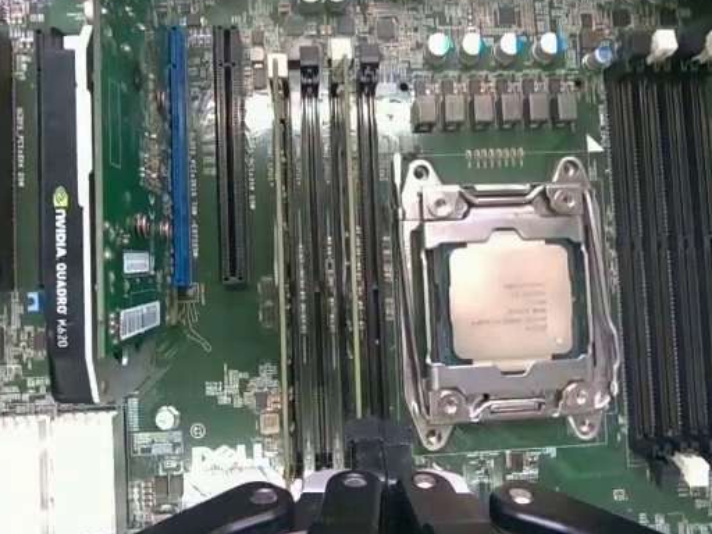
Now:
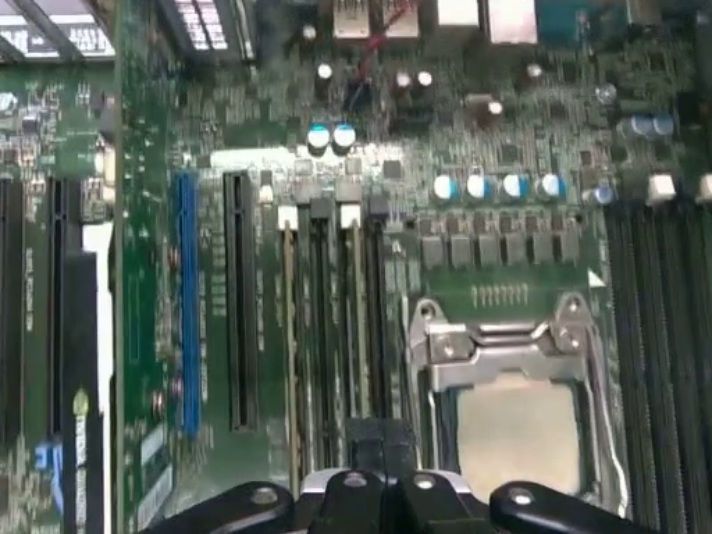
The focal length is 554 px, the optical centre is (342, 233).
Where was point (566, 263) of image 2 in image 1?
[564, 126]
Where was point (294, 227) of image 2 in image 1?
[284, 75]
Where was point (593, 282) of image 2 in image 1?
[591, 148]
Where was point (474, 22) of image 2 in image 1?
out of view
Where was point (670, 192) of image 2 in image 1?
[673, 47]
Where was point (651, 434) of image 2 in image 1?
[647, 300]
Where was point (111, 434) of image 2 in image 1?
[91, 230]
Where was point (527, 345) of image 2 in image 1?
[522, 206]
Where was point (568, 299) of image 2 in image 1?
[564, 163]
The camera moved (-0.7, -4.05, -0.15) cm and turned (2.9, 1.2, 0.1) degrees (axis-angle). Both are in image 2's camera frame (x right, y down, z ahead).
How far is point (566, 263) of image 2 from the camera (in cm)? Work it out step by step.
In image 1: (564, 126)
Lens distortion: small
Without the rotation = (564, 126) rotated by (-2.9, -1.2, -0.1) degrees = (549, 155)
Shift in y = 155 − 263 = -108 px
Pixels from centre = 155 − 233 = -78 px
Depth = (focal length × move down − pixels from centre × move ahead) / shift = (554 × (-4.05) − (-78) × (-0.15)) / (-108) = (-2243.7 − 11.7) / (-108) = -2255.4 / (-108) = 20.9 cm
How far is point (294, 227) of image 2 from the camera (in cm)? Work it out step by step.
In image 1: (284, 75)
Lens distortion: small
Without the rotation = (284, 75) rotated by (-2.9, -1.2, -0.1) degrees = (273, 105)
Shift in y = 105 − 227 = -122 px
Pixels from centre = 105 − 233 = -128 px
Depth = (focal length × move down − pixels from centre × move ahead) / shift = (554 × (-4.05) − (-128) × (-0.15)) / (-122) = (-2243.7 − 19.2) / (-122) = -2262.9 / (-122) = 18.5 cm
